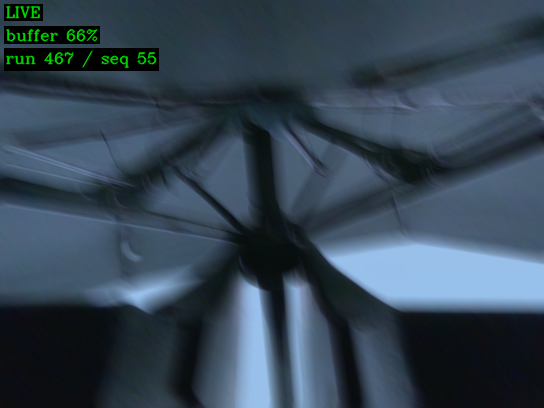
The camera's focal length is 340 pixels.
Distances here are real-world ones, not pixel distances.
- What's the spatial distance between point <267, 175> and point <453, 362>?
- 12.6 centimetres
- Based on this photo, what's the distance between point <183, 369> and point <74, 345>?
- 1.2 centimetres
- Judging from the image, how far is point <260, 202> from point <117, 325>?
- 11.8 centimetres
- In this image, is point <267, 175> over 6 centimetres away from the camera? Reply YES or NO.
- YES
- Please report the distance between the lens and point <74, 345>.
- 3.2 centimetres
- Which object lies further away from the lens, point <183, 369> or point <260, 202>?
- point <260, 202>
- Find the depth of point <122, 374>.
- 2.9 centimetres
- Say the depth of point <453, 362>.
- 3.0 centimetres
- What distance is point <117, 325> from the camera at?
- 3.2 centimetres
